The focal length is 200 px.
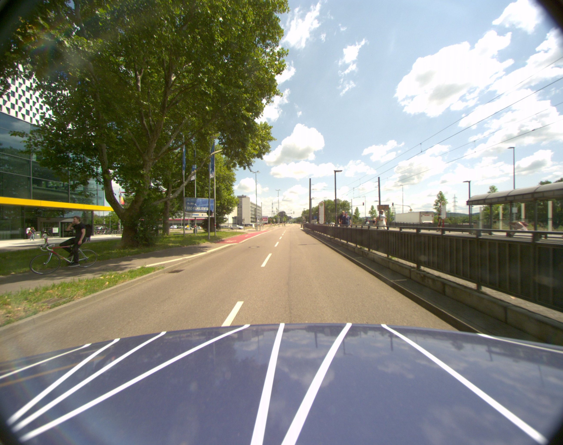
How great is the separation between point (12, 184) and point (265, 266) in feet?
184

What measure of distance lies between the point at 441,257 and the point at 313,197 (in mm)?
30524

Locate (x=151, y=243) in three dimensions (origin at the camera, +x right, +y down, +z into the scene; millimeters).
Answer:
(-8045, 1126, 12110)

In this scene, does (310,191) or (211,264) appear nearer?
(211,264)

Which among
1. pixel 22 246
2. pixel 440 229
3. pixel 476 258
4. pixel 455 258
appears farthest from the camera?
pixel 22 246

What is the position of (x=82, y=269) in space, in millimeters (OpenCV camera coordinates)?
(-7580, 1700, 7487)

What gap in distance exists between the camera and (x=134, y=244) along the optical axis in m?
11.7

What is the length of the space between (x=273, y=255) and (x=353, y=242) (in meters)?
4.02

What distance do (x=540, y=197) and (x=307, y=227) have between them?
2509cm

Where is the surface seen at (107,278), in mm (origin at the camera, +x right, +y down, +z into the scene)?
(-5186, 1596, 5856)

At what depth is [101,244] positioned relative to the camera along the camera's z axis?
52.5ft

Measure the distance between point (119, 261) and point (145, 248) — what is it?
2821 mm

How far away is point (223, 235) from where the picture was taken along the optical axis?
2496 centimetres

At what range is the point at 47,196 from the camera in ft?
126

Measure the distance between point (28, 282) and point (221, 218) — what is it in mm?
33986

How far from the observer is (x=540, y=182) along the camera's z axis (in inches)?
1874

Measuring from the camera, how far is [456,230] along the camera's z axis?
18614 millimetres

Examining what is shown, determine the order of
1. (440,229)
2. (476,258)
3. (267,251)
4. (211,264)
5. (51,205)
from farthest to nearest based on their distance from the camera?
(51,205) > (440,229) > (267,251) > (211,264) > (476,258)

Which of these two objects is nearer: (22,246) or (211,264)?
(211,264)

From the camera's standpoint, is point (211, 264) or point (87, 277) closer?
point (87, 277)

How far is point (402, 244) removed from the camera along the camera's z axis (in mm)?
5052

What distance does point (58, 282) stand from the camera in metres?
6.01

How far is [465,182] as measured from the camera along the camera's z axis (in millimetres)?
16986
